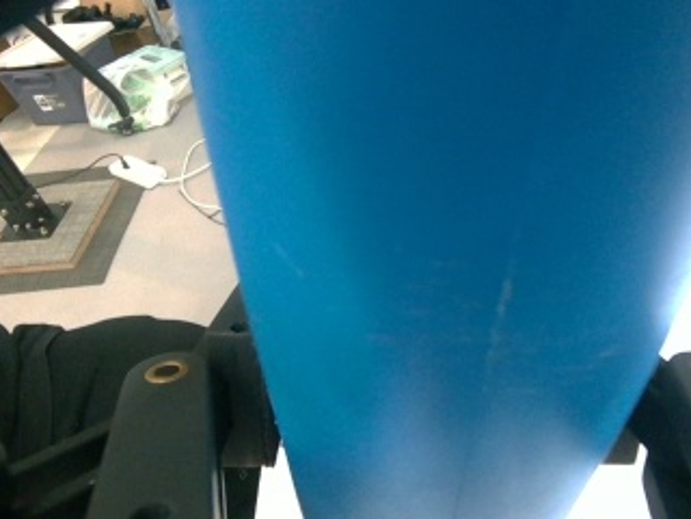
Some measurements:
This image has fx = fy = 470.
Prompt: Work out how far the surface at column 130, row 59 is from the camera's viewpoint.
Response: Maybe 339.3 cm.

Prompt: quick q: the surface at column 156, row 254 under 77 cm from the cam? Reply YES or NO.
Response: NO.

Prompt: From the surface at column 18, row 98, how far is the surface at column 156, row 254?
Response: Around 223.5 cm, point to point.

